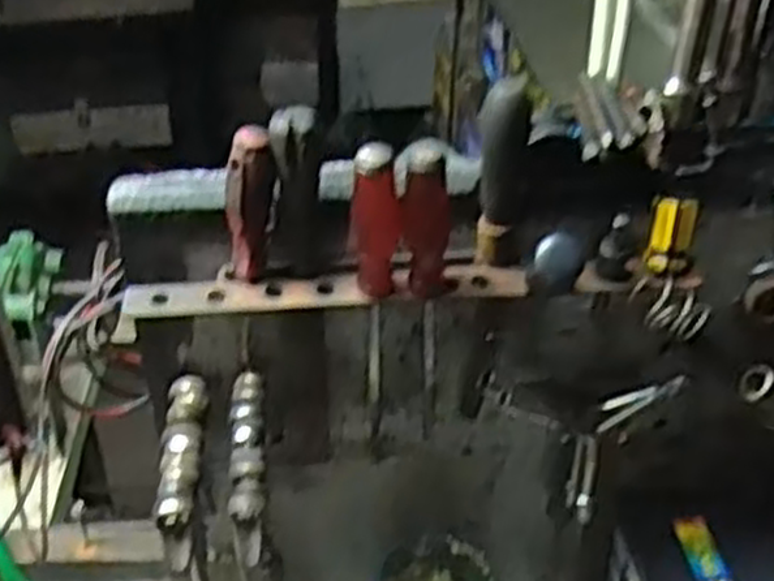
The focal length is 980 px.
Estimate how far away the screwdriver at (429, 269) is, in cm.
59.0
